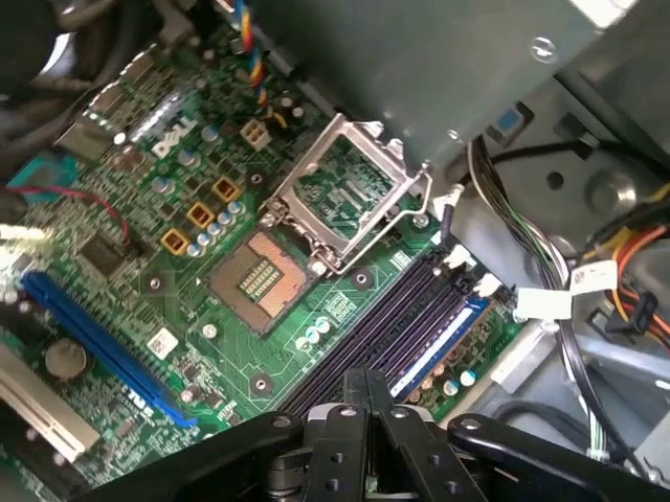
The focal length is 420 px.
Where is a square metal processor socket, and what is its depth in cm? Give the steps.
Position in the image: (257, 277)
Endpoints: (230, 253), (288, 308)
Size in pixels = √((288 - 230)² + (308 - 253)²) = 80 px
Physical size ≈ 4.1 cm
Distance from the camera = focal length × physical size / size in pixels = 420 × 4.1 / 80 = 21.5 cm
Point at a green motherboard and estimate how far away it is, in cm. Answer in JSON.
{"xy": [135, 242], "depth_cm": 20.7}
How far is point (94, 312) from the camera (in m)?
0.210
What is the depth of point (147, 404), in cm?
21.0
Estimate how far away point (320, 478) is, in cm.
8.0
